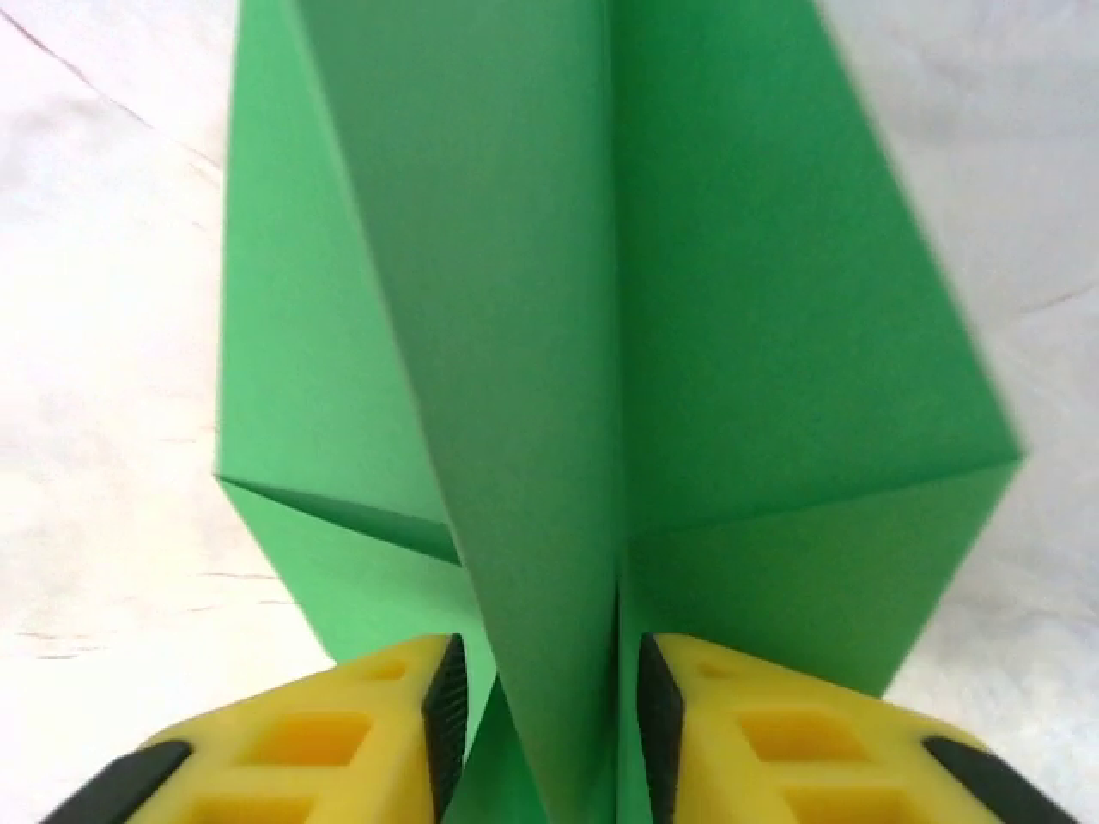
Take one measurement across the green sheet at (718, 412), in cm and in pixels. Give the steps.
True span ~ 12.1 cm
Edges: (220, 412), (1000, 412)
Span in pixels = 1000 - 220 = 780 px
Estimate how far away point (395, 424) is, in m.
0.11
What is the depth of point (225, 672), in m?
0.13
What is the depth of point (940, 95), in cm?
8.8
